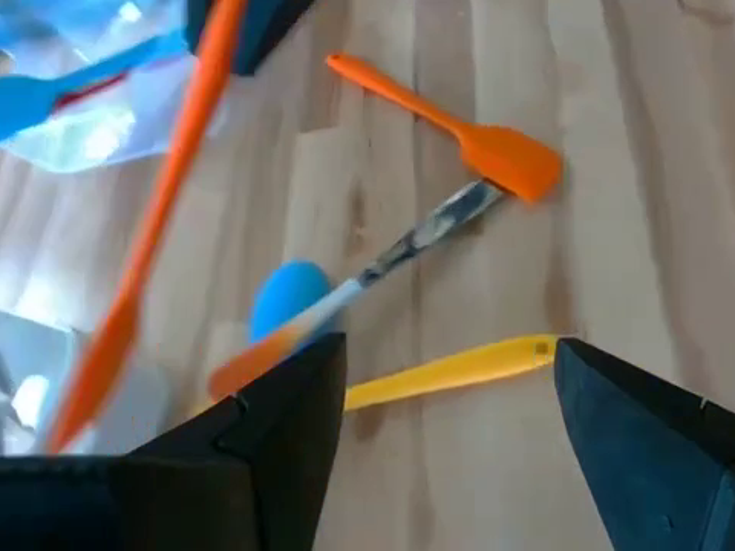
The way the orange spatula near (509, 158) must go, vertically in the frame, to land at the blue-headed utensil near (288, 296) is down.
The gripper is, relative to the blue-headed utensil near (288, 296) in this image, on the right.
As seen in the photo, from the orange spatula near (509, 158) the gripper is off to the left.
